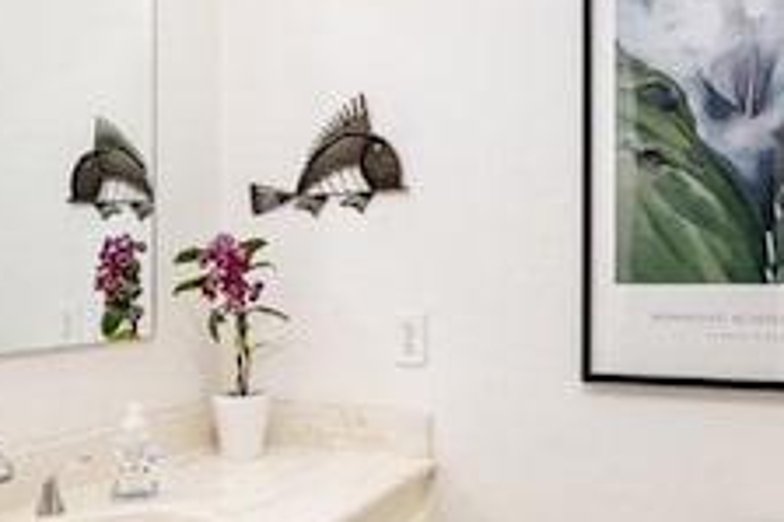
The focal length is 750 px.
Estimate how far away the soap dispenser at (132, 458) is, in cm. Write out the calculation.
Endpoints: (135, 403), (134, 501)
Real size ~ 17.7 cm
Apparent size = sqrt((135 - 134)**2 + (501 - 403)**2) = 98 px
Depth = focal length * real size / apparent size = 750 * 17.7 / 98 = 135.5 cm
